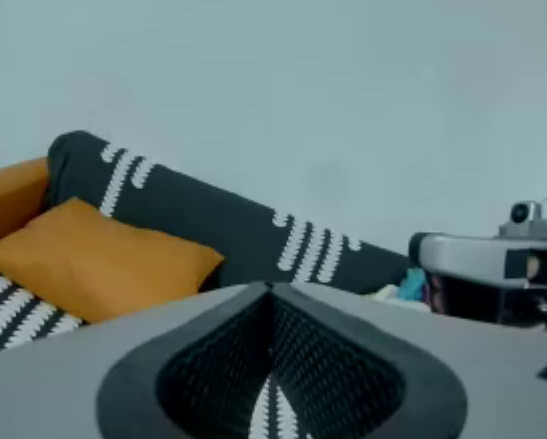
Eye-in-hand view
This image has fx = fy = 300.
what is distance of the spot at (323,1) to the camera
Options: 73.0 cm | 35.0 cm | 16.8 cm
73.0 cm
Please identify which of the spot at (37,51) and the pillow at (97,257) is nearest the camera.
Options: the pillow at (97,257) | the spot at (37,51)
the pillow at (97,257)
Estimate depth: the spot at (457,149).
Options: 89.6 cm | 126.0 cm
89.6 cm
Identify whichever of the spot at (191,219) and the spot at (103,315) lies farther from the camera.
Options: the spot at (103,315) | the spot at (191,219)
the spot at (191,219)
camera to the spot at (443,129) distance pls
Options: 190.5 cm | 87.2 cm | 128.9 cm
87.2 cm
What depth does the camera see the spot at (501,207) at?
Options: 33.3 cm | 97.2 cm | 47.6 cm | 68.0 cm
97.2 cm
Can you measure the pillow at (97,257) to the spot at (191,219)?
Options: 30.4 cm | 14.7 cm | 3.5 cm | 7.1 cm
30.4 cm
